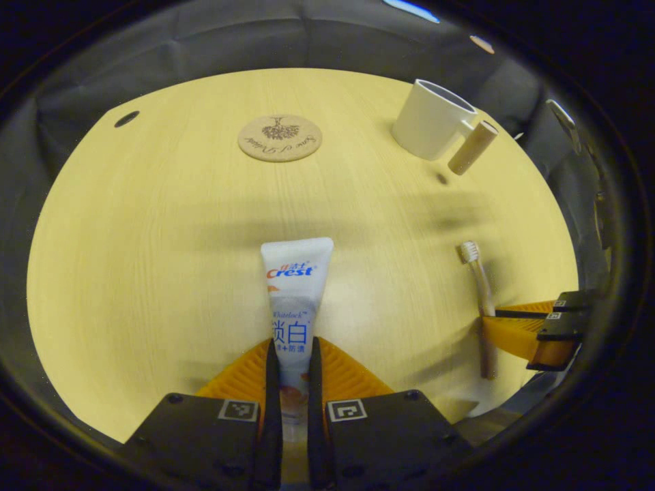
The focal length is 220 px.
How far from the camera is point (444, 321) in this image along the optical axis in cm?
17.4

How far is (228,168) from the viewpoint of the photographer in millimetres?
195

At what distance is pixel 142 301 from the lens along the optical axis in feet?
0.428

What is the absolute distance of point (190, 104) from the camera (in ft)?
0.768

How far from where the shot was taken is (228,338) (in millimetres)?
137

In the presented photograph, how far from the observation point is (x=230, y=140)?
8.34 inches

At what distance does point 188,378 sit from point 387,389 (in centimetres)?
14.8

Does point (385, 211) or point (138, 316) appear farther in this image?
point (385, 211)

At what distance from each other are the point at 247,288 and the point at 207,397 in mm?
104

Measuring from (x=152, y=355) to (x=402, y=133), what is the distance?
383 millimetres

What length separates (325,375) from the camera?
9.6 cm

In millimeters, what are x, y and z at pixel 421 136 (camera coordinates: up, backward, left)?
(152, -223, -124)

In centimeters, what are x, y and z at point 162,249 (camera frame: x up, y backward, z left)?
(-0.4, -15.1, 14.2)

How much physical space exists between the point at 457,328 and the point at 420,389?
0.074 meters

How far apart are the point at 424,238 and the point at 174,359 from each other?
0.257 meters

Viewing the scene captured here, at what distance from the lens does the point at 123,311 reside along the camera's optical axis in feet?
0.399

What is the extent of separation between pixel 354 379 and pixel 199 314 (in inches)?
4.88

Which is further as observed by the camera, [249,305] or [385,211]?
[385,211]

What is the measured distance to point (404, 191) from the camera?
22.2 centimetres

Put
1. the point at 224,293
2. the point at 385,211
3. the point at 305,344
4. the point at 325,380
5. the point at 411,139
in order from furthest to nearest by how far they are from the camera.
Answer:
the point at 411,139 > the point at 385,211 > the point at 224,293 > the point at 305,344 > the point at 325,380

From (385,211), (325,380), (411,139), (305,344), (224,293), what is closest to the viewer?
(325,380)

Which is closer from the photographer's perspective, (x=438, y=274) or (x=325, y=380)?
(x=325, y=380)

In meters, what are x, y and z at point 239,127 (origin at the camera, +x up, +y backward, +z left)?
(0.171, -0.222, 0.103)
